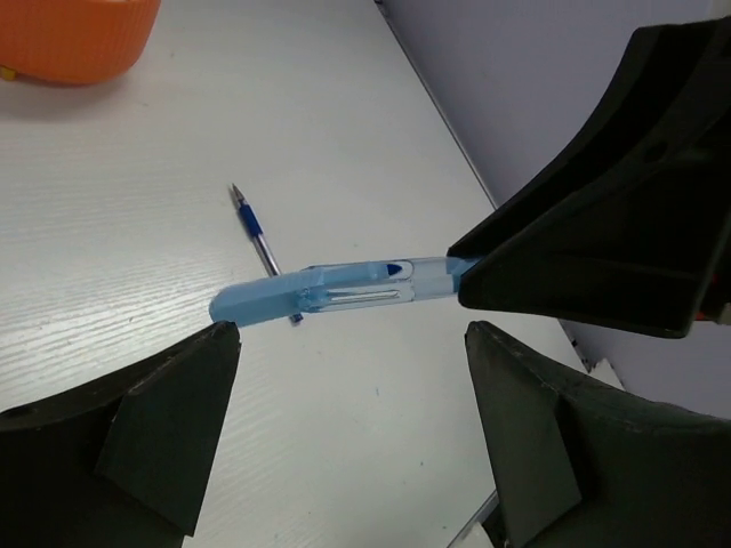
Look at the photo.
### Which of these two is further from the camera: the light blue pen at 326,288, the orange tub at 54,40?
The orange tub sits farther back.

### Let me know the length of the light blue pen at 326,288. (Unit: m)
It comes to about 0.100 meters.

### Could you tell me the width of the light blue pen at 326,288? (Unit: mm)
Close to 18 millimeters.

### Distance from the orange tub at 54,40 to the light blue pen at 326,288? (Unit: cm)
I'd say 27.1 centimeters.

